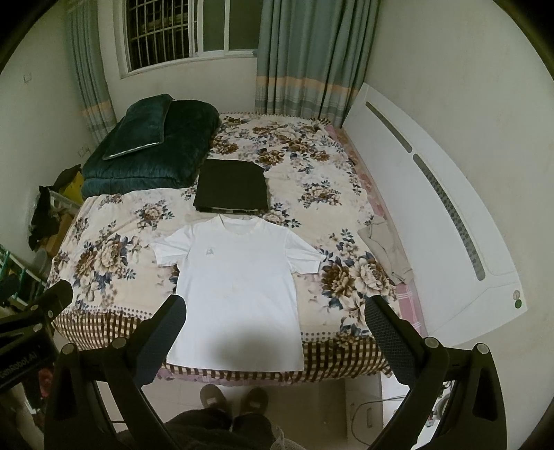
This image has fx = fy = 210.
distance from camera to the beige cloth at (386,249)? 882 mm
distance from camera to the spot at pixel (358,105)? 1422 mm
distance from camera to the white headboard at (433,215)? 760 mm
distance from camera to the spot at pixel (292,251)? 852 mm
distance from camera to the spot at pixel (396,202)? 1017 mm
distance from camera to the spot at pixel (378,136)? 1176 mm
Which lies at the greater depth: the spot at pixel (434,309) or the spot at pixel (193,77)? The spot at pixel (193,77)
